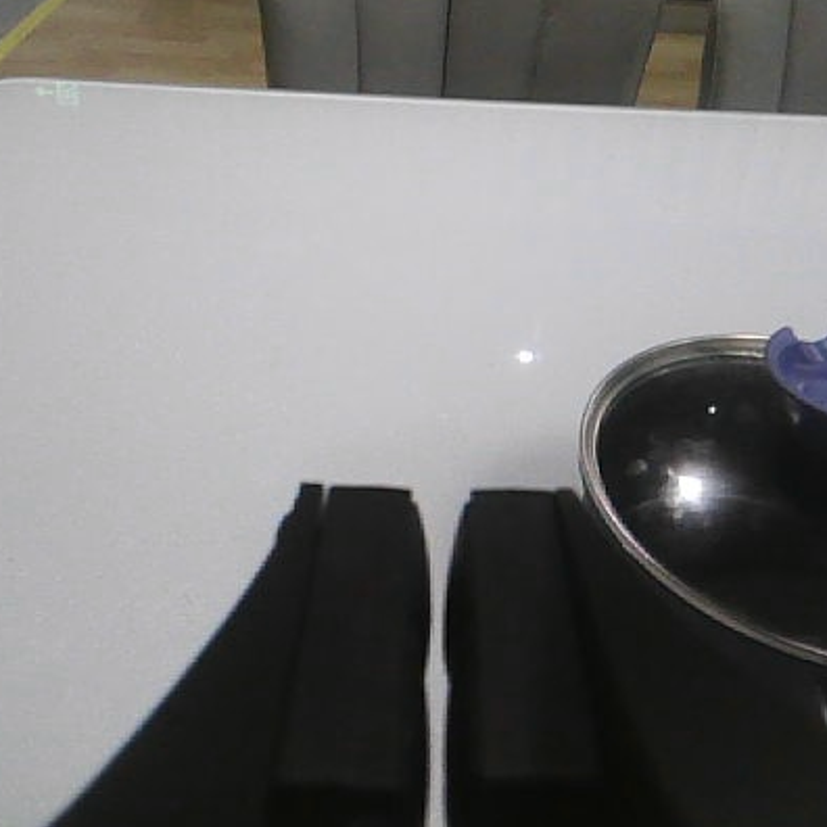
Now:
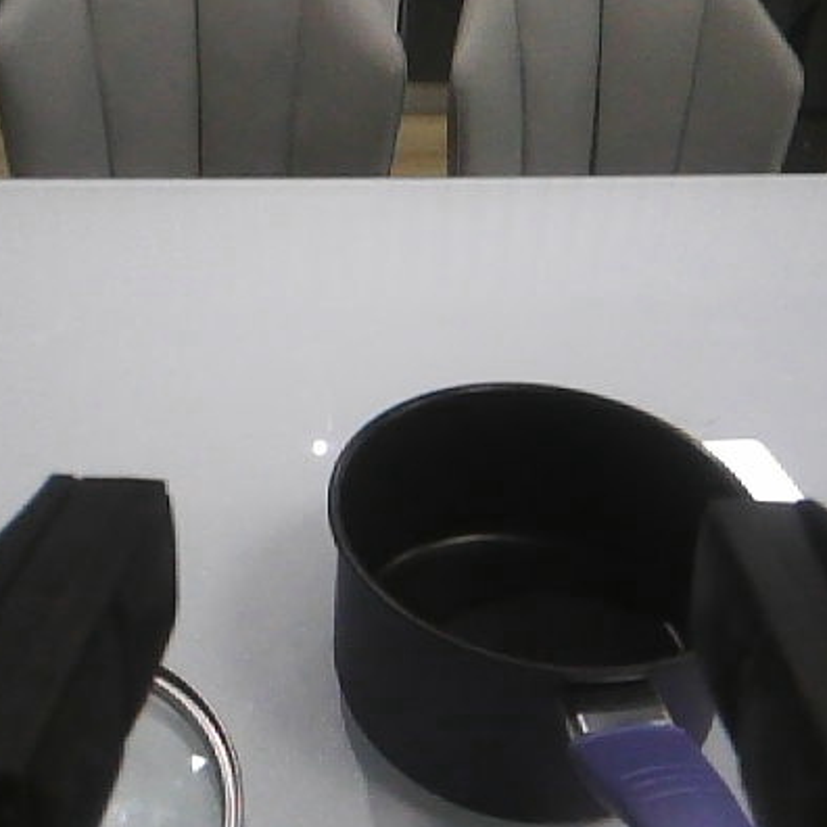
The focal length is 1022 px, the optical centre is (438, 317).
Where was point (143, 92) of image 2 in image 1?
[396, 6]
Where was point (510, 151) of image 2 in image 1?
[770, 79]
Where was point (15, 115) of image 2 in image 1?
[278, 25]
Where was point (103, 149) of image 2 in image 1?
[354, 59]
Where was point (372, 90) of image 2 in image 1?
[627, 9]
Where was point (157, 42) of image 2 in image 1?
out of view
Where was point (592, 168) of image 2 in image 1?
out of view
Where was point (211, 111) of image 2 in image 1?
[461, 27]
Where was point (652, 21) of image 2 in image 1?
out of view
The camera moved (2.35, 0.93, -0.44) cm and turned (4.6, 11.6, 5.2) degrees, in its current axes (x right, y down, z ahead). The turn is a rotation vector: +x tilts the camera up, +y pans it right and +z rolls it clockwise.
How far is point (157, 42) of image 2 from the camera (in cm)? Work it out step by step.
Match in image 1: out of view, so can't triangulate
Depth by eye ≈ 124.5 cm
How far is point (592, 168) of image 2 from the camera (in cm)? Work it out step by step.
Match in image 1: out of view, so can't triangulate
Depth by eye ≈ 141.7 cm
